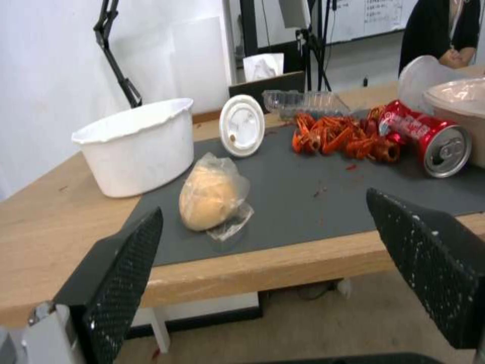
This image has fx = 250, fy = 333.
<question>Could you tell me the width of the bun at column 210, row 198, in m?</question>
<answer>0.066</answer>
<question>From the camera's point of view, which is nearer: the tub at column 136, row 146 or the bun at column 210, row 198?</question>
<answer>bun</answer>
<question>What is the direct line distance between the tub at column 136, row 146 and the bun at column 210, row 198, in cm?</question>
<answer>17.5</answer>
